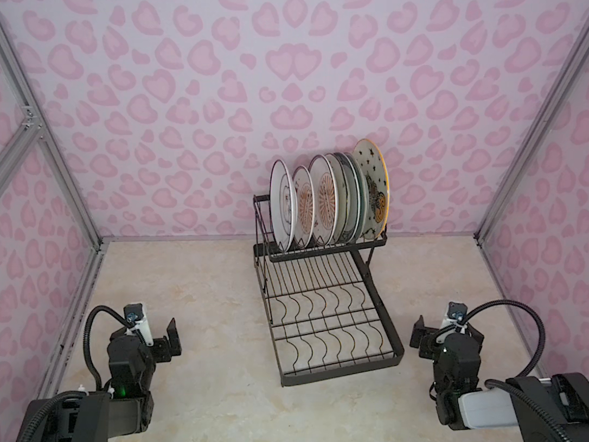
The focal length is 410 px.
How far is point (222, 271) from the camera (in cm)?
115.5
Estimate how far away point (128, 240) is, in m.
1.24
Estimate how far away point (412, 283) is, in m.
1.12
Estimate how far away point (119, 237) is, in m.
1.27
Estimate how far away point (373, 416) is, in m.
0.89
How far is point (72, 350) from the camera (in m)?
1.02
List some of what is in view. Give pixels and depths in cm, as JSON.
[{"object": "cream plum blossom plate", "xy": [340, 229], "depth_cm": 83.7}, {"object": "mint green flower plate", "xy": [354, 227], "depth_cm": 84.1}, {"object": "white plate dark green rim", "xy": [353, 226], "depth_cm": 84.1}, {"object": "white star cat plate", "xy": [378, 203], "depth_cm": 86.8}, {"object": "black wire dish rack", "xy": [330, 315], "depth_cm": 102.7}]
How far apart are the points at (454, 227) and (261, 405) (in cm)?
81.1
